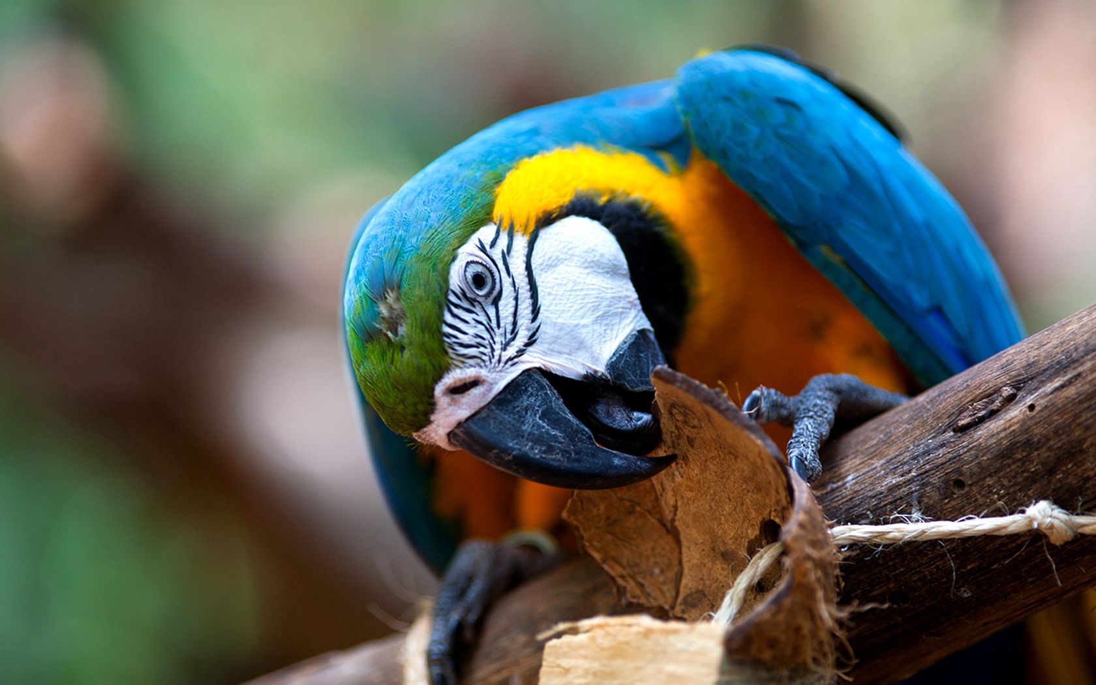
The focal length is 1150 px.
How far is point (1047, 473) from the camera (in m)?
0.344
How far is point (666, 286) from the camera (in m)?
0.439
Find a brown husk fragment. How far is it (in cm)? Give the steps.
Position in the image: (718, 533)
Edge pixels: (652, 380), (828, 670)
Size in the image = sqrt((828 - 652)^2 + (670 - 380)^2) = 339 px
Real size ≈ 10.2 cm
Depth = focal length * real size / size in the image = 1150 * 10.2 / 339 = 34.6 cm
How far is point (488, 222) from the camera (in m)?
0.402
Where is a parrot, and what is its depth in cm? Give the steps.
Position in the image: (643, 285)
Edge pixels: (364, 422), (928, 175)
Size in the image = sqrt((928 - 364)^2 + (422 - 175)^2) = 616 px
Real size ≈ 24.4 cm
Depth = focal length * real size / size in the image = 1150 * 24.4 / 616 = 45.6 cm
